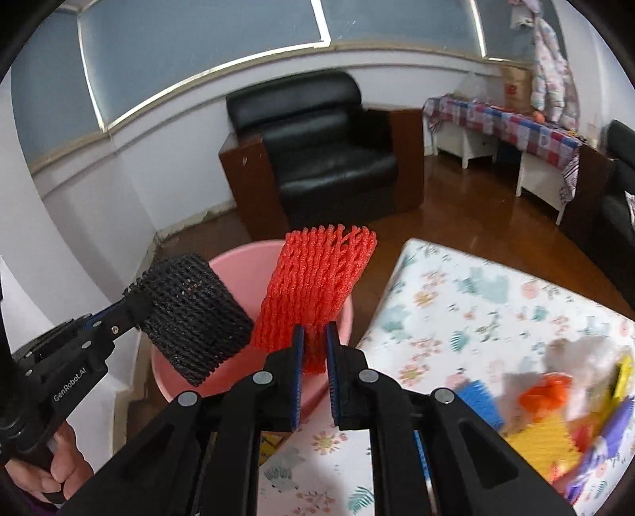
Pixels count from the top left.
What's nearer the camera in this picture, the floral table at (476, 302) or the point at (260, 83)?
=> floral table at (476, 302)
Which object lies further away from the lens, the point at (258, 337) or the point at (298, 90)?
=> point at (298, 90)
Work out which of the point at (310, 124) and the point at (327, 204) is closer to the camera.
=> point at (327, 204)
Along the viewing direction, how far away is the point at (467, 242)? Use mm. Just the number.
=> 969
What's the depth of the point at (238, 92) in this frame? Use mm. Just the number.
=> 1128
what is distance between the floral table at (476, 302) and the point at (260, 83)
Use mm. Just the number.
=> 1581
